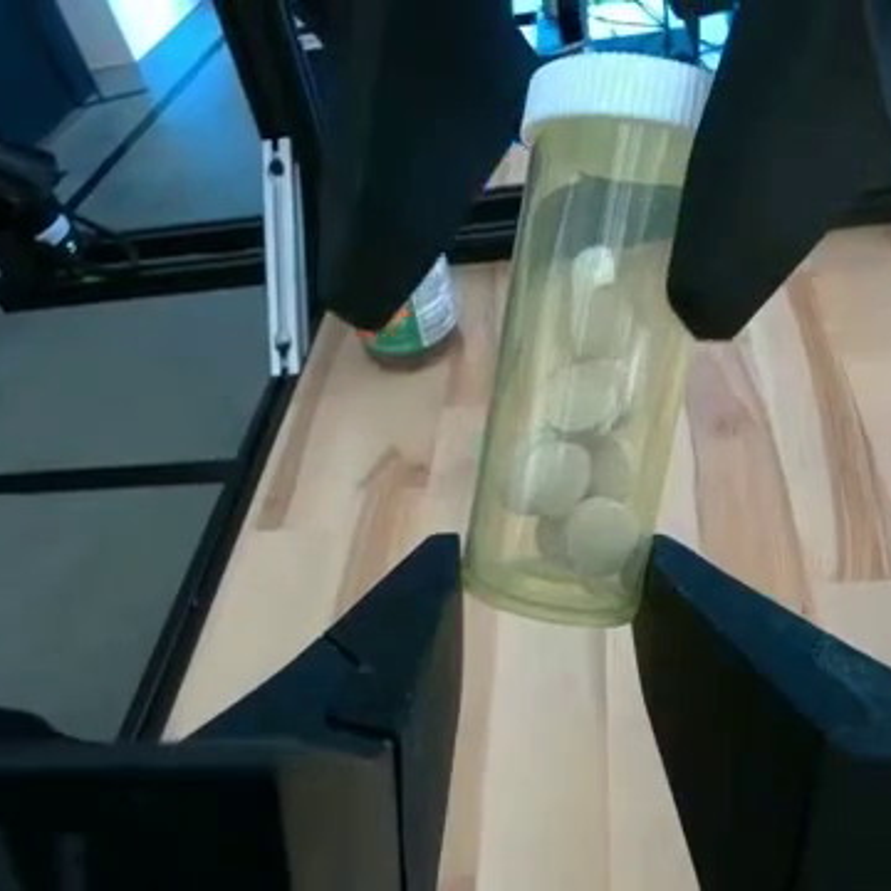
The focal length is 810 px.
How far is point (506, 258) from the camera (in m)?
0.564
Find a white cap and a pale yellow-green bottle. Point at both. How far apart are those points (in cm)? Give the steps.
White cap: pixel (597, 85), depth ≈ 8.8 cm
Pale yellow-green bottle: pixel (597, 342), depth ≈ 8.9 cm
Gap across the image ≈ 2.8 cm
Depth gap = 8.9 - 8.8 = 0.1 cm
Straight-line distance = √(gap across the image² + depth gap²) = √(2.8² + 0.1²) = 2.8 cm
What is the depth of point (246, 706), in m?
0.062
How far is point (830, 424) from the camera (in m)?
0.404
